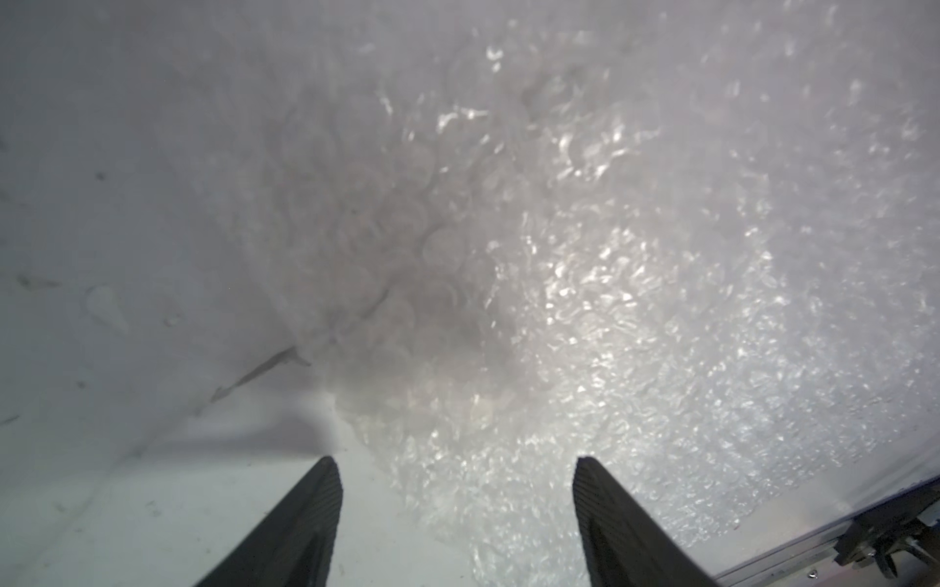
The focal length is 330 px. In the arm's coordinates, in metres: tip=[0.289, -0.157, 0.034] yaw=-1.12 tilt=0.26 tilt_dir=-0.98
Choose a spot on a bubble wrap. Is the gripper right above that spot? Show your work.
Bubble wrap: pixel (582, 225)
Spot straight below the gripper: (452, 428)
Gap right in the picture ≈ 0.036 m
Gap up in the picture ≈ 0.064 m
Picture right, in the arm's axes = (cos(yaw), sin(yaw)) = (cos(-1.12), sin(-1.12)) = (0.436, -0.900)
Picture up, in the arm's axes = (-sin(yaw), cos(yaw)) = (0.900, 0.436)
Move = gap right * picture right + gap up * picture up = 0.036 * (0.436, -0.900) + 0.064 * (0.900, 0.436) = (0.073, -0.004) m
Goal = tip + move = (0.289, -0.157) + (0.073, -0.004) = (0.362, -0.161) m
Distance to move = sqrt(0.073^2 + (-0.004)^2) = 0.073 m
Lined up (within 0.02 m)? 0.073 >= 0.02, so no
